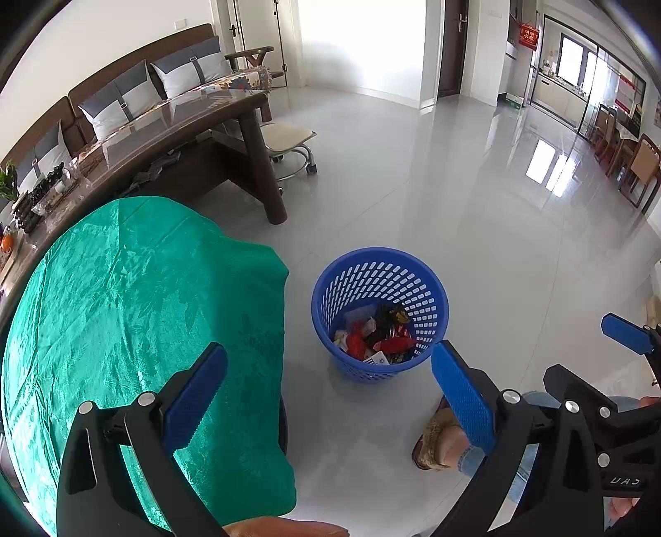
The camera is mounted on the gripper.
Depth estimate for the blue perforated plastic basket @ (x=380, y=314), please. It's 61.5 cm away.
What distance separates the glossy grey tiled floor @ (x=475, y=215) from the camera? The depth is 92.8 cm.
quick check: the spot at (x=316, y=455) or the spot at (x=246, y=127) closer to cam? The closer one is the spot at (x=316, y=455).
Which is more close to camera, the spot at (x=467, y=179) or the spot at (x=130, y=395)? Closer: the spot at (x=130, y=395)
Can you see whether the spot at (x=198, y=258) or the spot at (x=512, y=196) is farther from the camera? The spot at (x=512, y=196) lies farther out.
